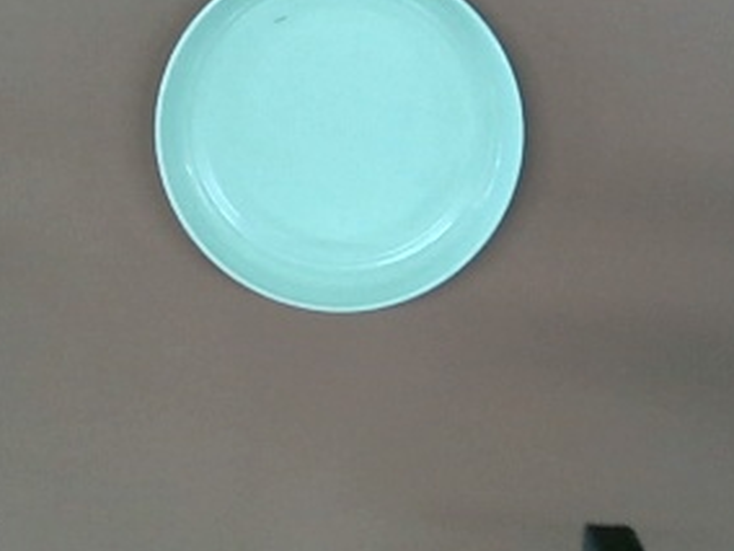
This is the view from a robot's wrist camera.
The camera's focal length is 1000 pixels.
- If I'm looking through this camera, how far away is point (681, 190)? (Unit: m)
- About 0.562 metres.
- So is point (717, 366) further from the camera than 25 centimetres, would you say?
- Yep.
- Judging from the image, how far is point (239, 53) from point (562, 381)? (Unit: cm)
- About 27.0 centimetres.
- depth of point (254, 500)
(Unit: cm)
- About 64.1 centimetres.
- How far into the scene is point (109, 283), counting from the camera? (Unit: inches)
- About 23.4 inches.
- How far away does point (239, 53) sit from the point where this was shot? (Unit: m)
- About 0.539 metres.
